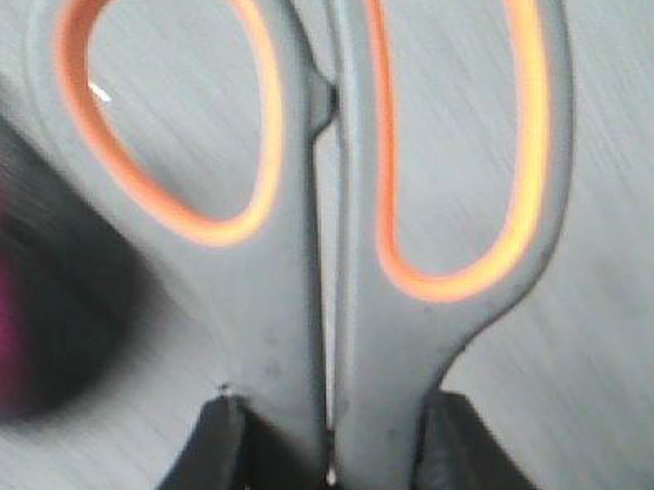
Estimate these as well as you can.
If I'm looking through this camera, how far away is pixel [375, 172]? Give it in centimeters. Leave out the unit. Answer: 10
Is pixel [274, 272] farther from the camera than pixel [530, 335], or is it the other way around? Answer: pixel [530, 335]
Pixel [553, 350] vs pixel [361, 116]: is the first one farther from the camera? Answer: yes
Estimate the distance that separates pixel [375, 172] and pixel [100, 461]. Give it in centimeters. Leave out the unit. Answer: 20
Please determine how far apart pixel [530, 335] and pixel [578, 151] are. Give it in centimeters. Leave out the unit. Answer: 7
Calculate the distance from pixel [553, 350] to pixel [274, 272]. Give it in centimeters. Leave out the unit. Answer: 17
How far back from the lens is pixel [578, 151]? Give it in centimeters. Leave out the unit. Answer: 29
